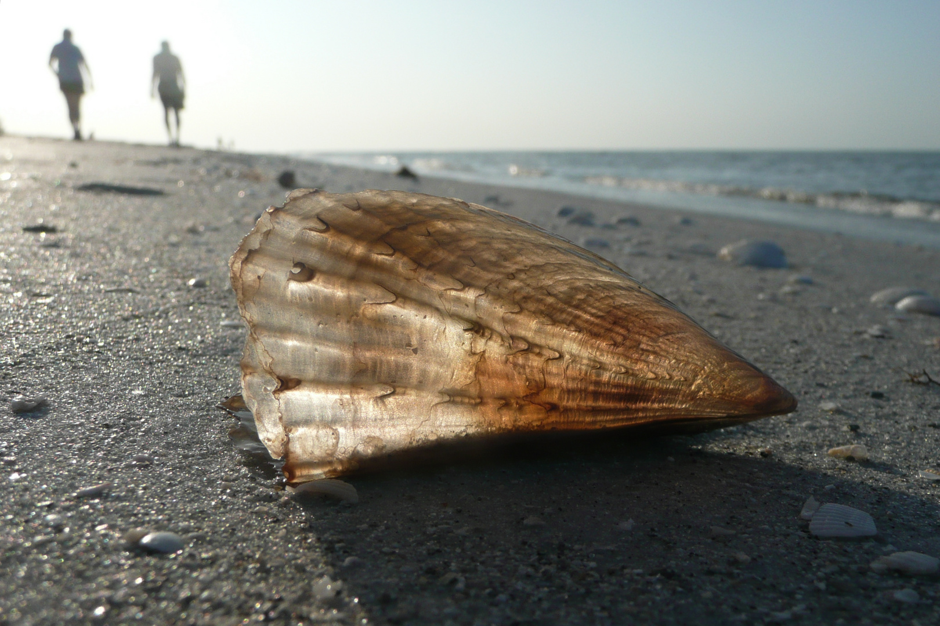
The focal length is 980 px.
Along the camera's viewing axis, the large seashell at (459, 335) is 30.2 cm out.
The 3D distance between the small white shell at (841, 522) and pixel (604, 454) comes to 7.7 cm.
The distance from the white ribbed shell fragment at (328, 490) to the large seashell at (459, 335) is 6.1 cm.
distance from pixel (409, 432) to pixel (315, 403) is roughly 3.0 cm
